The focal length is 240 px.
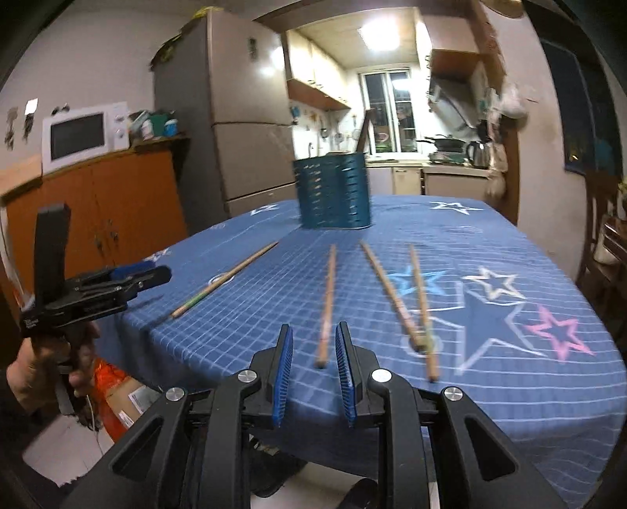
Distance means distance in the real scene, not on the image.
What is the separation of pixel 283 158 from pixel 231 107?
42.9 cm

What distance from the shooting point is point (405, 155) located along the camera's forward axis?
3.029 metres

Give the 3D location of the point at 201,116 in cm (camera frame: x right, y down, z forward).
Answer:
(-49.1, -66.9, 83.9)

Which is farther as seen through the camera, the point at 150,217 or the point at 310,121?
the point at 310,121

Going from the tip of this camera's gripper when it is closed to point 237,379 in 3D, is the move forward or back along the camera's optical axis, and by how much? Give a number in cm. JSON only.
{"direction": "back", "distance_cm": 5.3}

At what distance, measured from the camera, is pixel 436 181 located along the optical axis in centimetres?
135.8

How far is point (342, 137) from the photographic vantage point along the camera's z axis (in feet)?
10.454

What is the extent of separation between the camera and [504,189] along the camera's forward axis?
1.006 m

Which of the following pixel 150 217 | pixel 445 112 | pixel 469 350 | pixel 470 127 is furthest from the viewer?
pixel 445 112

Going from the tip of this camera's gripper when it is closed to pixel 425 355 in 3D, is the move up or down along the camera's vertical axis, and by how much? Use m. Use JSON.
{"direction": "down", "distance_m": 0.023}

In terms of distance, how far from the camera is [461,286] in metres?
0.209

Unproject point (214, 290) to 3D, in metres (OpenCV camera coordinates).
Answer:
(-0.120, 0.029, 0.281)

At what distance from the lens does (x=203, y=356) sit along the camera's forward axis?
168 millimetres

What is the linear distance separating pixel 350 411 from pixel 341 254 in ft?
0.890

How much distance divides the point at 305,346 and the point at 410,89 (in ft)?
12.465

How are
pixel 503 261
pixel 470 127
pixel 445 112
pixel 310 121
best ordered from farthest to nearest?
1. pixel 310 121
2. pixel 445 112
3. pixel 470 127
4. pixel 503 261

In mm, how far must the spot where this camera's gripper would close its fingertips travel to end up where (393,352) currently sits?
64

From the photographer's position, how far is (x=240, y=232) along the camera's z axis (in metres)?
0.533

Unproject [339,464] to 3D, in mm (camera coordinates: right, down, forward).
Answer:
(19, 132, 120)

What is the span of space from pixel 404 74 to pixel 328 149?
5.595 ft

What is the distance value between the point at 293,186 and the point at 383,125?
2.609 m

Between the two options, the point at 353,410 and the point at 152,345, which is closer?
the point at 353,410

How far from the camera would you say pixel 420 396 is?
7.0 cm

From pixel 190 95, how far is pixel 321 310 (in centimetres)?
120.1

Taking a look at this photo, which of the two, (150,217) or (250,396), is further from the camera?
(150,217)

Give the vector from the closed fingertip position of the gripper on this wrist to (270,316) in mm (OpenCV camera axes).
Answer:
(-38, 9, 85)

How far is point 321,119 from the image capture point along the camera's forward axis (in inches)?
115.02
